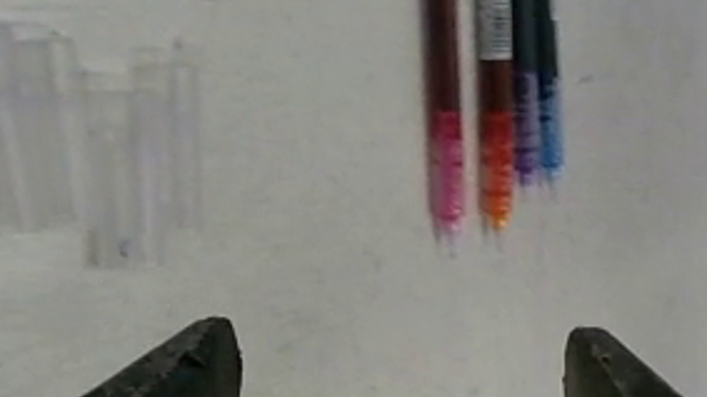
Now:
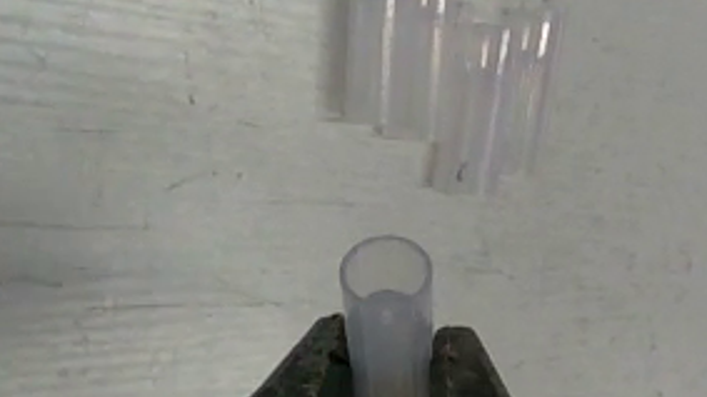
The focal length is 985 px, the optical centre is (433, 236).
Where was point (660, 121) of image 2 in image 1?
[321, 136]
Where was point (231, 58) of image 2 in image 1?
out of view
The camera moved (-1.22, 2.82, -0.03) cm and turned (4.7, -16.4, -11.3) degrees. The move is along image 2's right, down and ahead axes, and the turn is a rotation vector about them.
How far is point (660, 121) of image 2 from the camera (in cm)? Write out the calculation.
Match in image 1: (321, 136)
Lens distortion: small
Corrected for the turn = (321, 136) rotated by (-4.7, 16.4, 11.3) degrees = (617, 224)
Disparity in y = 224 − 121 = 103 px
Pixels from centre = 224 − 236 = -12 px
Depth = (focal length × move down − pixels from centre × move ahead) / disparity = (985 × 2.82 − (-12) × (-0.03)) / 103 = (2777.7 − 0.36) / 103 = 2777.34 / 103 = 27.0 cm
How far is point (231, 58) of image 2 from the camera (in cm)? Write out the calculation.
Match in image 1: out of view, so can't triangulate
Estimated depth ≈ 19.9 cm
